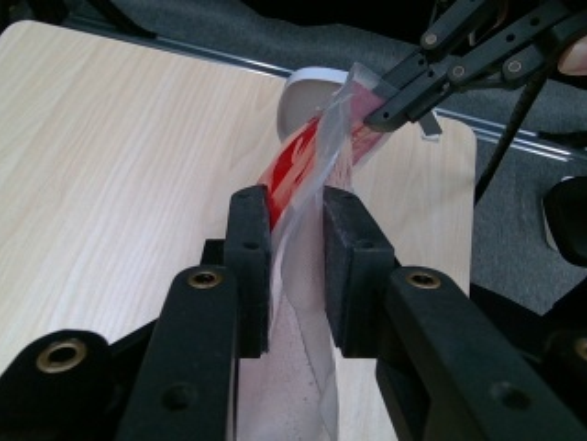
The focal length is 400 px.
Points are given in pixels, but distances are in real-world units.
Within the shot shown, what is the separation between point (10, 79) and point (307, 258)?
51.6 cm

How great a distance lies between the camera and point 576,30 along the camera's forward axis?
180 mm

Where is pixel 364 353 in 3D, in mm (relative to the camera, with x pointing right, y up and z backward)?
(16, -30, -91)

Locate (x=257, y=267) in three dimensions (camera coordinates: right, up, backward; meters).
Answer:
(-0.008, -0.010, -0.083)

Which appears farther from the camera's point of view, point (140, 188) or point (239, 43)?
point (239, 43)

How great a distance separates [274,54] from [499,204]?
2.752ft

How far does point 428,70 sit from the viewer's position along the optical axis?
198 mm

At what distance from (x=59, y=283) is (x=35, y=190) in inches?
4.30

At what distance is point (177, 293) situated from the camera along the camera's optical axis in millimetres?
70

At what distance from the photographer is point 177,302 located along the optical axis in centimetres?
6.8

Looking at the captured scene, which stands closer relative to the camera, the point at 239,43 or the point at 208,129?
the point at 208,129

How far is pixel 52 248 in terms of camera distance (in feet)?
1.197

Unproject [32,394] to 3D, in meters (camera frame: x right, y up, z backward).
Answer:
(-0.035, -0.023, -0.050)

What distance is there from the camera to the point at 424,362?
6.3cm

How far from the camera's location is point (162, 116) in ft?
1.460

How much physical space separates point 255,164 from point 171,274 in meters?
0.147

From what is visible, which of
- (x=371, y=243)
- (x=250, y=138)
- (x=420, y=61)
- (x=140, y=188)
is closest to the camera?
(x=371, y=243)

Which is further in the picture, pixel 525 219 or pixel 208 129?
pixel 525 219

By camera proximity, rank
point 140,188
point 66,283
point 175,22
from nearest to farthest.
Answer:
point 66,283 → point 140,188 → point 175,22

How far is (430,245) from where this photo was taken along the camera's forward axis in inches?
16.07

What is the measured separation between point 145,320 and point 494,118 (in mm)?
1301

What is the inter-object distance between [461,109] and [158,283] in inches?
48.74

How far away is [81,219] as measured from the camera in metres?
0.381
